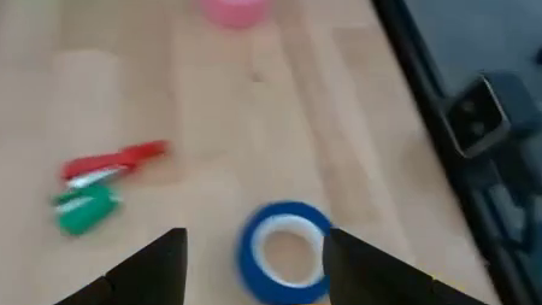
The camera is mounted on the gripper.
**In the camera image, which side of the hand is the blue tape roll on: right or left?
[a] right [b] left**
a

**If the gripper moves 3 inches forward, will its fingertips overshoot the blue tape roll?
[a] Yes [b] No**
b

